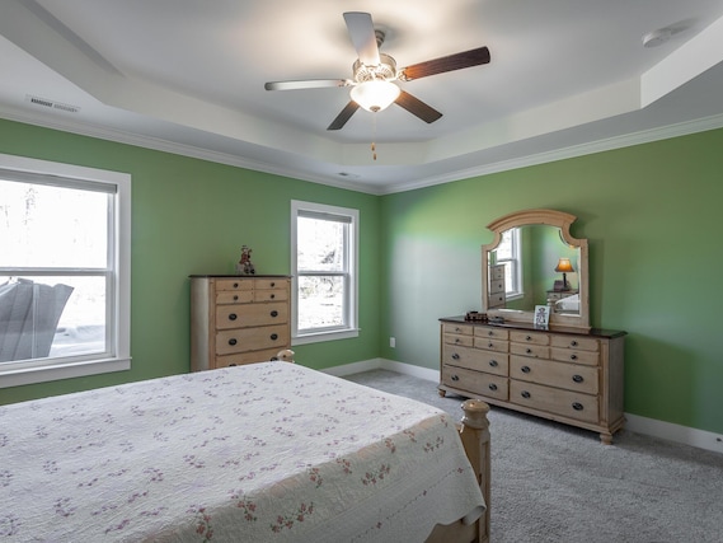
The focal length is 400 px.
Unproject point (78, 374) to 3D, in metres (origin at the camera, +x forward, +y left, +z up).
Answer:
(3.03, 2.21, -0.80)

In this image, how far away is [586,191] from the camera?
146 inches

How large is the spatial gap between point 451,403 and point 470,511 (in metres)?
2.48

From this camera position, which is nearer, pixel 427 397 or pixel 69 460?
pixel 69 460

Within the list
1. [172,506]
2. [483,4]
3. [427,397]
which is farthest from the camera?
[427,397]

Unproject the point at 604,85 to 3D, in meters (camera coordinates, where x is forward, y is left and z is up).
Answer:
(3.01, -1.78, 1.36)

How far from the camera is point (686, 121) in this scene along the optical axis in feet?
10.3

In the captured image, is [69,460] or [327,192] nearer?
[69,460]

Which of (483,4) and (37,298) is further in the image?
(37,298)

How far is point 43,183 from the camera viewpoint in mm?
2908

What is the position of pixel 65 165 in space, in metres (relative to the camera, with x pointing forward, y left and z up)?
(2.98, 2.28, 0.81)

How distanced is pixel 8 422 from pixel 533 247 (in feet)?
13.1

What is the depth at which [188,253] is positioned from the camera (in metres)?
3.66

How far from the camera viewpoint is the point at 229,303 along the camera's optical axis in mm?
3403

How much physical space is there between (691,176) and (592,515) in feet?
8.55

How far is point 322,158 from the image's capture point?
13.2ft

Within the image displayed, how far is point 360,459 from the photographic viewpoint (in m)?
1.32

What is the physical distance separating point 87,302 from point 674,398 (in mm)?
4722

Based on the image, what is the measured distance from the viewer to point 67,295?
10.1ft

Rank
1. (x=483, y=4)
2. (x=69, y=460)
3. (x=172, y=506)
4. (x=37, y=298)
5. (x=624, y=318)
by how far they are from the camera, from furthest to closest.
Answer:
(x=624, y=318) > (x=37, y=298) > (x=483, y=4) > (x=69, y=460) > (x=172, y=506)

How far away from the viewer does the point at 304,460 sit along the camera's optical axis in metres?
1.27

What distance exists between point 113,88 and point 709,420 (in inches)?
194

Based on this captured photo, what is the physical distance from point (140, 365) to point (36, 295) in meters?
0.94
